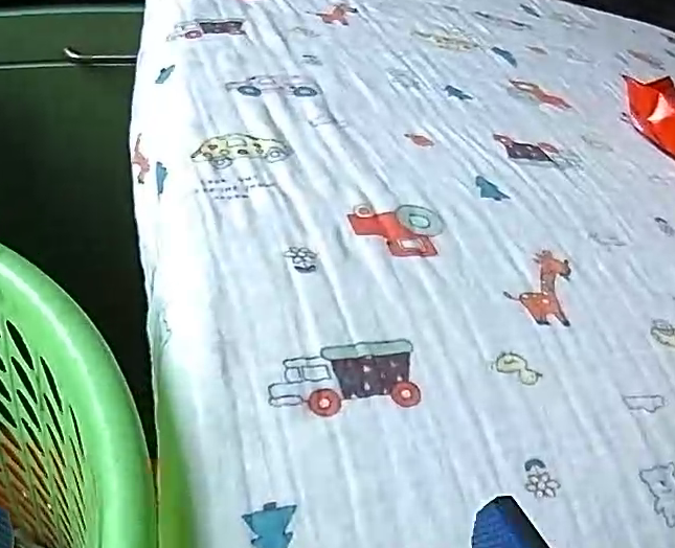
Q1. Depth estimate for the spot at pixel (607,3), please.
A1. 74.3 cm

Q2. Give the depth of the spot at pixel (338,225) relative to the camera.
A2. 27.8 cm

Q3. How far from the spot at pixel (293,367) is the spot at pixel (607,3)?
A3. 75.1 cm

